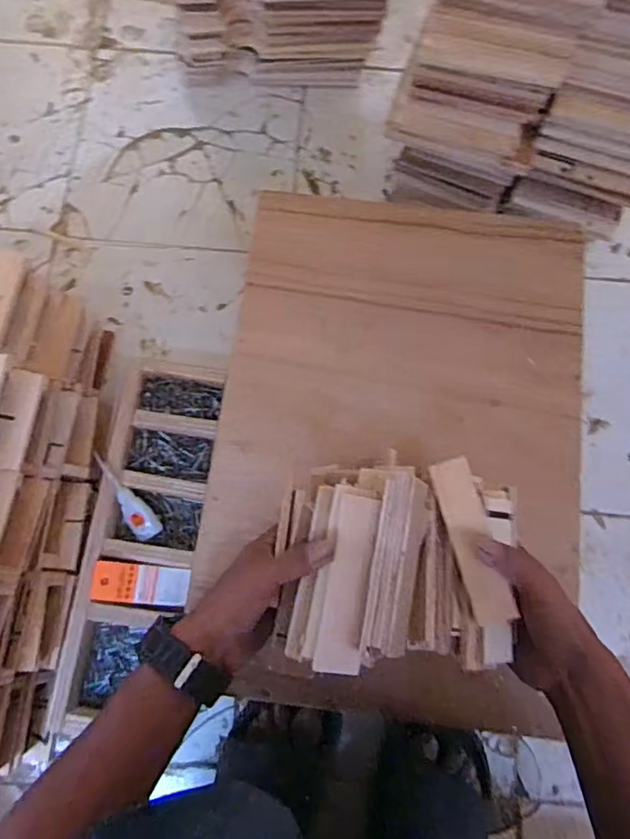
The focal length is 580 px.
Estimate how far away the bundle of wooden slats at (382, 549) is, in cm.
42.3
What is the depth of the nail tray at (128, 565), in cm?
63.6
